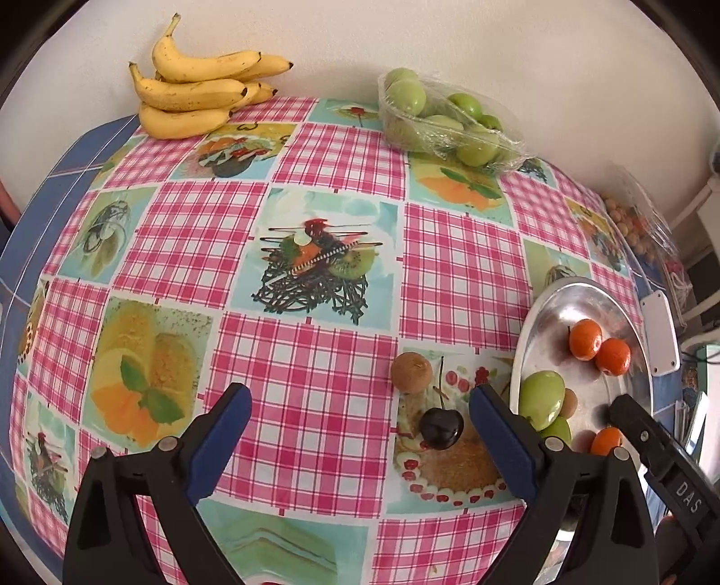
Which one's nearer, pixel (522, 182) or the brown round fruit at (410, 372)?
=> Going with the brown round fruit at (410, 372).
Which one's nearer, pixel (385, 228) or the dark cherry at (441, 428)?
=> Going with the dark cherry at (441, 428).
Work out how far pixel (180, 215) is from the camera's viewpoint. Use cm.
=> Maybe 20.5 centimetres.
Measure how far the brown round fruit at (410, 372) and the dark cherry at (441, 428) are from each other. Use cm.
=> About 4.0 centimetres, straight-line.
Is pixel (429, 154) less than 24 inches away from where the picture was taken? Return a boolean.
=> true
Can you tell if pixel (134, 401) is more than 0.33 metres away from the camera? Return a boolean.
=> false
